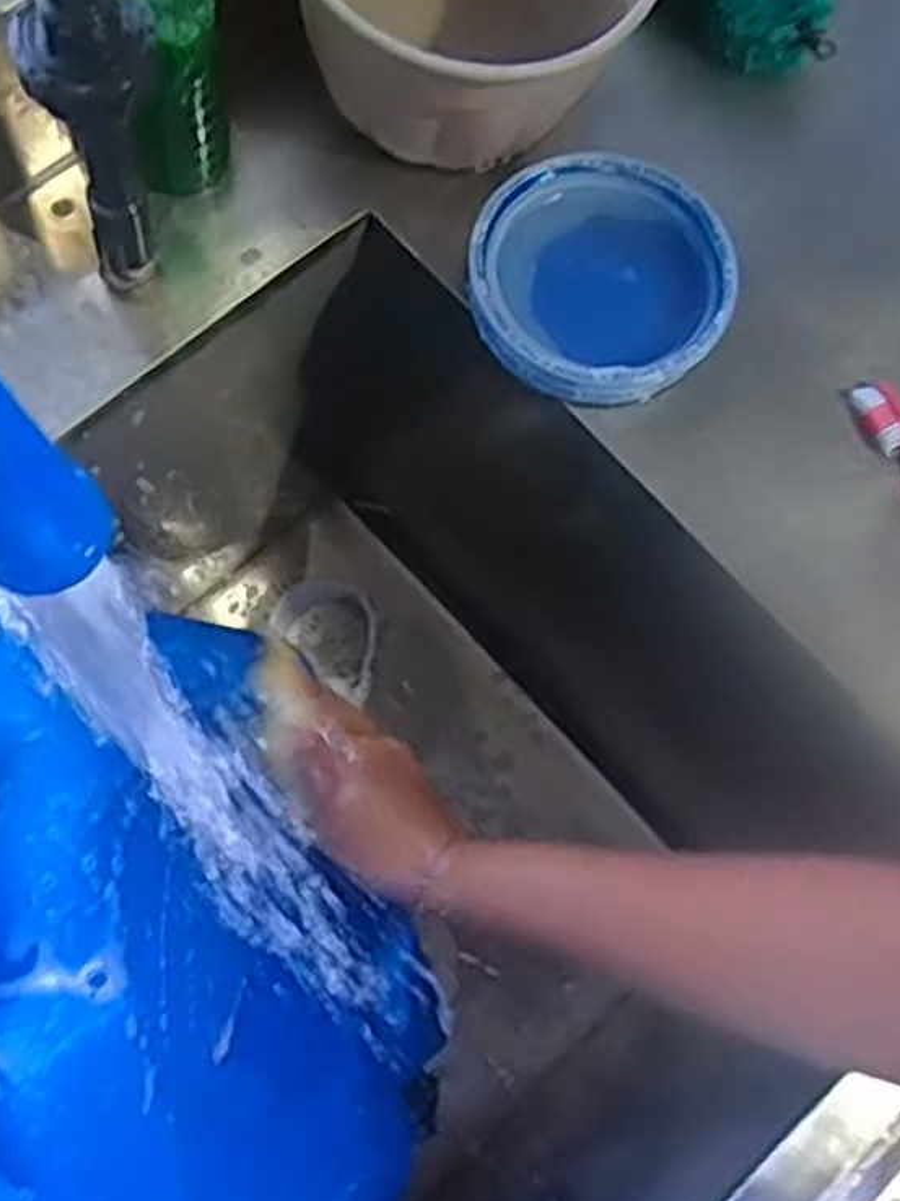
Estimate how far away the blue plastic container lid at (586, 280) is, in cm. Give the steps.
Endpoints: (466, 280), (739, 280)
True size ≈ 12.7 cm
Size in the image = 739 − 466 = 273 px
Focal length ≈ 1130 px
Distance from the camera = focal length × true size ÷ size in the image = 1130 × 12.7 ÷ 273 = 52.6 cm
